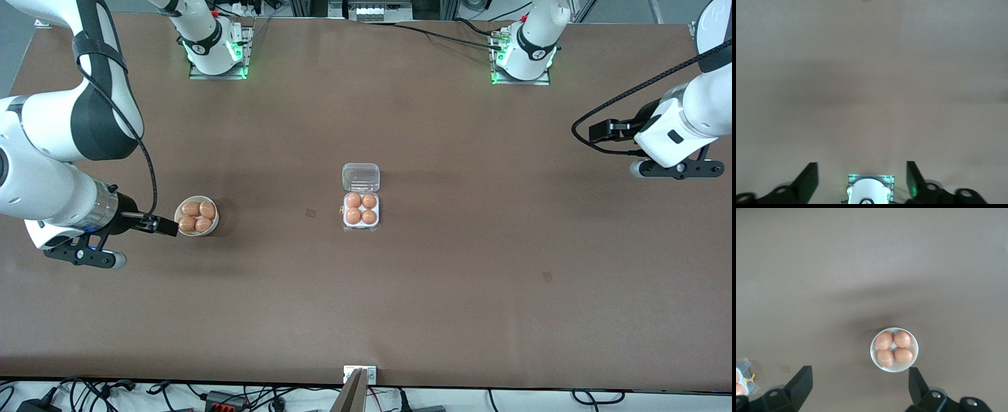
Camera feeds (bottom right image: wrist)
Q: What's the spacing between the jaw tips and the bowl near (895, 369)? I need it in centimetres. Just the number.
A: 28.5
